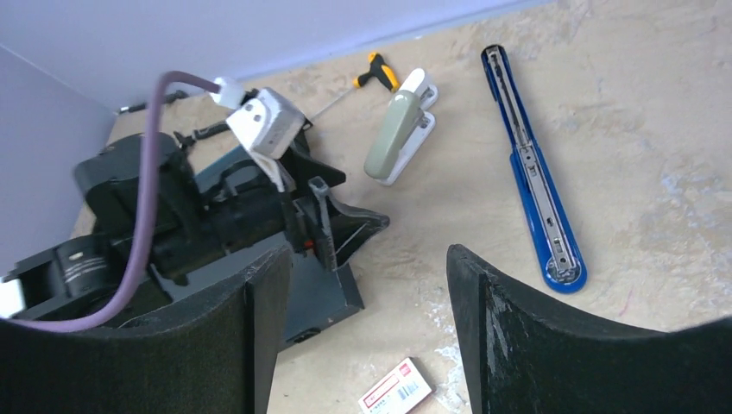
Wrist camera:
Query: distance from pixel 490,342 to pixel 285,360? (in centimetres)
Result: 38.8 centimeters.
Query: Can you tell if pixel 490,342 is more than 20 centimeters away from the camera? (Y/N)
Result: N.
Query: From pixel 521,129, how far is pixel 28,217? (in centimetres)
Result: 87.4 centimeters.
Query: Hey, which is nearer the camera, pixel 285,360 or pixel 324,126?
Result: Pixel 285,360.
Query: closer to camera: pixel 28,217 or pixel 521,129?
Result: Pixel 521,129.
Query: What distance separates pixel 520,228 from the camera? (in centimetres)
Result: 37.7 centimeters.
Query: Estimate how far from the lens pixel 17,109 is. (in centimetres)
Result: 70.5 centimeters.
